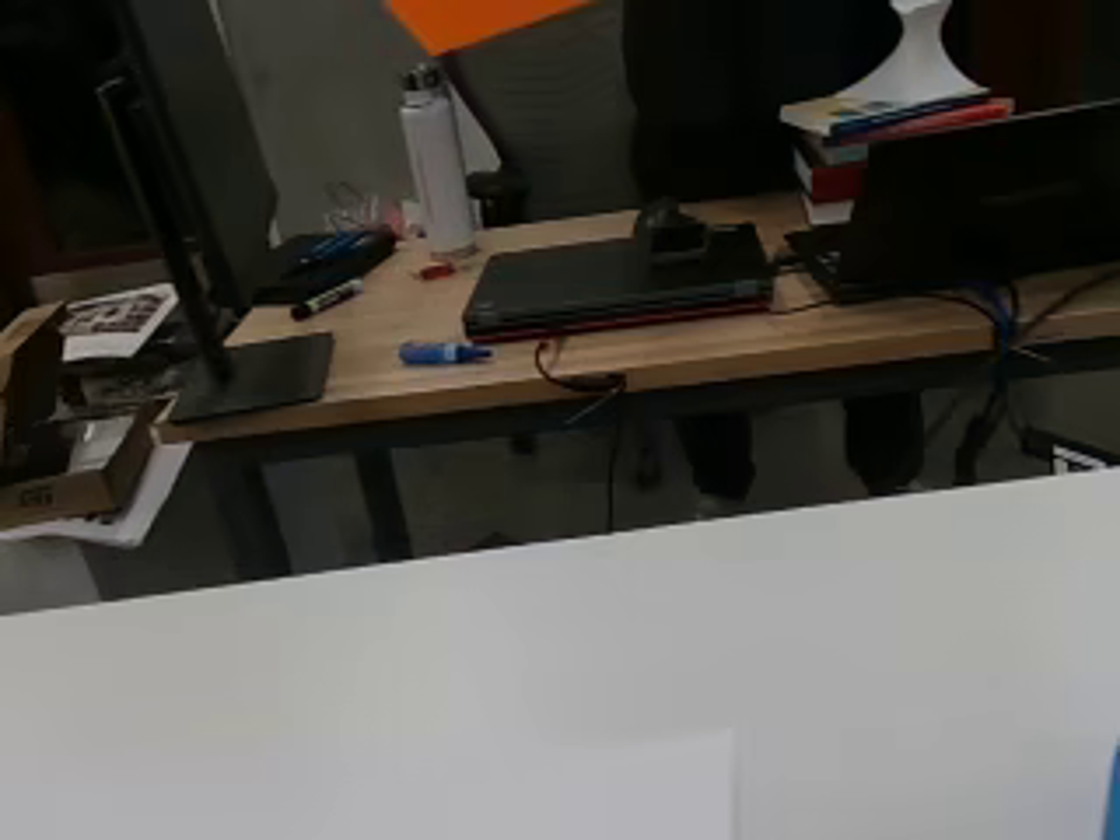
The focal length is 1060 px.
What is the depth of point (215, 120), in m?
1.163
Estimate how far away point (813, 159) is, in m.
1.412
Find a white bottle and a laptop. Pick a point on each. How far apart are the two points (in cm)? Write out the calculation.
White bottle: pixel (428, 124), depth ~ 141.5 cm
Laptop: pixel (1009, 201), depth ~ 109.6 cm
Offset in the image plane ~ 65.8 cm
Depth offset = 141.5 - 109.6 = 31.9 cm
Total distance = sqrt(offset in the image plane**2 + depth offset**2) = sqrt(65.8**2 + 31.9**2) = 73.1 cm
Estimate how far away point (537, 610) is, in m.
0.606
